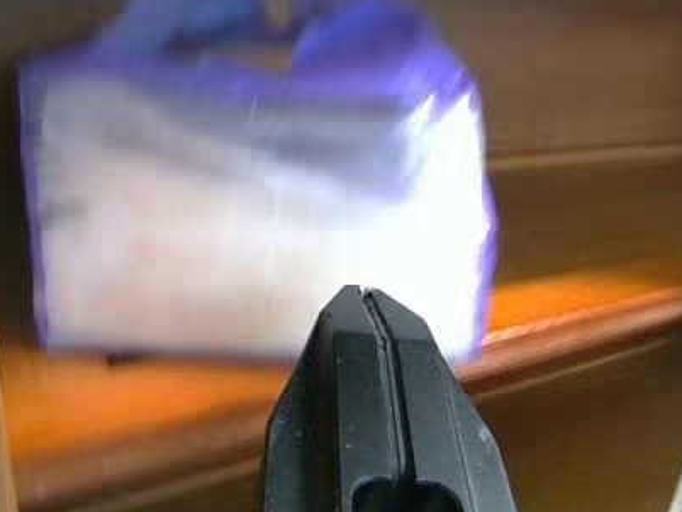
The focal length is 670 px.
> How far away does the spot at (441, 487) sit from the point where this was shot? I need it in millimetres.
Close to 69 millimetres.
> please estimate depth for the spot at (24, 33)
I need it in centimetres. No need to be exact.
I'd say 15 centimetres.
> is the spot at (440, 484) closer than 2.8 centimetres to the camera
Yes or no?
no
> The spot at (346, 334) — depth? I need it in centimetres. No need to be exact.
That's 9 centimetres.
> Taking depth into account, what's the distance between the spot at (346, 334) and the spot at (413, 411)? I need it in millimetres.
Estimated: 15 millimetres.
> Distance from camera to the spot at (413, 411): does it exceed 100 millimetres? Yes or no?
no
